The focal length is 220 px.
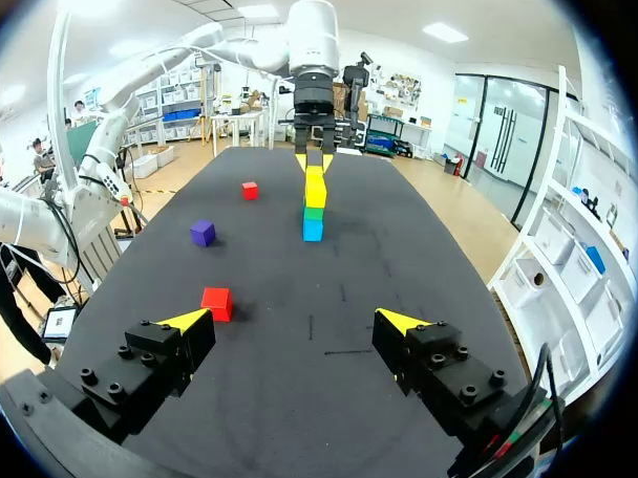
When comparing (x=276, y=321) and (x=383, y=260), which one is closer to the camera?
(x=276, y=321)

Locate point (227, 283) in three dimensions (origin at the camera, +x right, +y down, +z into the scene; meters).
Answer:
(-0.126, 0.063, 0.285)

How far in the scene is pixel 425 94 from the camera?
12.008 feet

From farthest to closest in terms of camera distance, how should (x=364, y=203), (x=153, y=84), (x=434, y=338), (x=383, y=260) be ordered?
1. (x=153, y=84)
2. (x=364, y=203)
3. (x=383, y=260)
4. (x=434, y=338)

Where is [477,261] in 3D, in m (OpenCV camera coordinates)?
(1.472, 0.213, 1.658)

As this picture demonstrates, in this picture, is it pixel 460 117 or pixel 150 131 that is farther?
pixel 460 117

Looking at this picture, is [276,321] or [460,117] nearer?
[276,321]

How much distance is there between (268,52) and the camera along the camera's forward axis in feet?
1.03

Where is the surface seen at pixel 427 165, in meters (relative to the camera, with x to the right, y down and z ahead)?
(2.223, -1.474, 3.942)

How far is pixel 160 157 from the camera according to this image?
2.44m

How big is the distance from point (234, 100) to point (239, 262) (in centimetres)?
223.6

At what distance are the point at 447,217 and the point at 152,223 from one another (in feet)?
8.57

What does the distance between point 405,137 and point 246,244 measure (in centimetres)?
492.8

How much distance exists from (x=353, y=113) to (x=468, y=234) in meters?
1.90

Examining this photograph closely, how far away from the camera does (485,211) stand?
2629 millimetres

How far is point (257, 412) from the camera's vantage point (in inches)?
6.31

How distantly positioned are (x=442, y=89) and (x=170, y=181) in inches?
214.79

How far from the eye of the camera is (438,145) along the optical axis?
4358 millimetres

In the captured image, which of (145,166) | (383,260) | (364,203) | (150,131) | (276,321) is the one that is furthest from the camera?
(150,131)

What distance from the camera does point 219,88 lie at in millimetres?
3193

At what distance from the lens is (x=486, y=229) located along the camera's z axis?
2193mm

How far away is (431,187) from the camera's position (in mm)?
2926

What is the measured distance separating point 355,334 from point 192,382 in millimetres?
195
